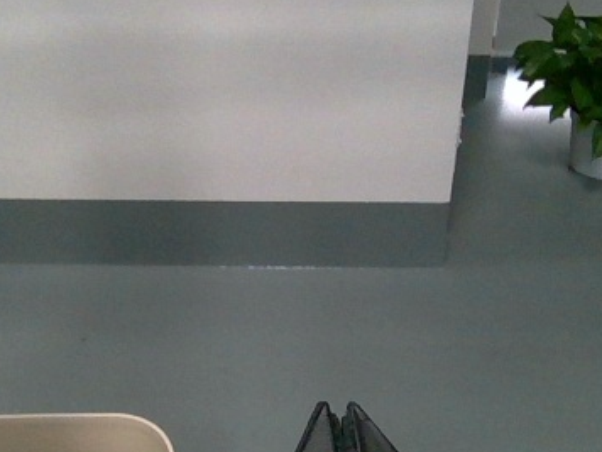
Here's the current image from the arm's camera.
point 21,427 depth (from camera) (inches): 19
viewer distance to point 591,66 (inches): 52
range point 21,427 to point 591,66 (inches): 48
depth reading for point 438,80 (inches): 38
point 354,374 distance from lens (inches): 35
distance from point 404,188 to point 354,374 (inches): 12
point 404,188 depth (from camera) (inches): 41
